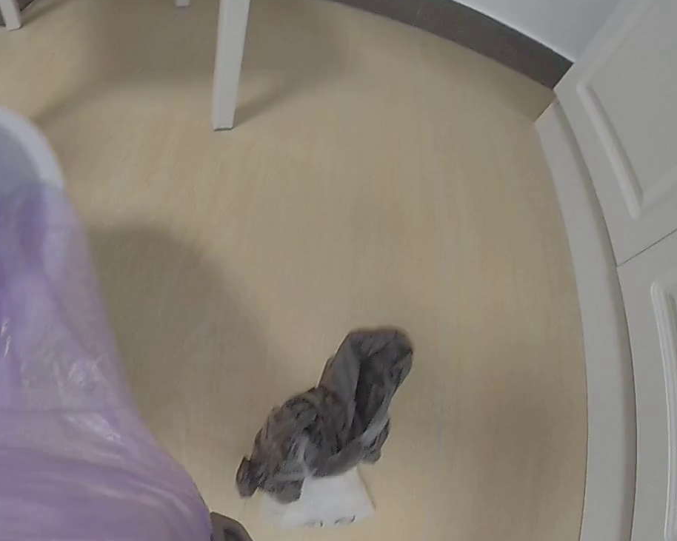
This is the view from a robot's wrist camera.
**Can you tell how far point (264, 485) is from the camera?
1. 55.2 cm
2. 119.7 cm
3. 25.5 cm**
3. 25.5 cm

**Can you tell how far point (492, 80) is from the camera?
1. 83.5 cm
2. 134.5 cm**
1. 83.5 cm

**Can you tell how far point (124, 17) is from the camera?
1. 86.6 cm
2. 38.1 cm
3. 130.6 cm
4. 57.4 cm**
4. 57.4 cm

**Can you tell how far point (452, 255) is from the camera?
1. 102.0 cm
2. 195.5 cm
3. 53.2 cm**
3. 53.2 cm

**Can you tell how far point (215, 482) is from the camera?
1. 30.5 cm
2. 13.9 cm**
1. 30.5 cm

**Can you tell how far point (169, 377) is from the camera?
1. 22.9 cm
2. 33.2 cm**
2. 33.2 cm

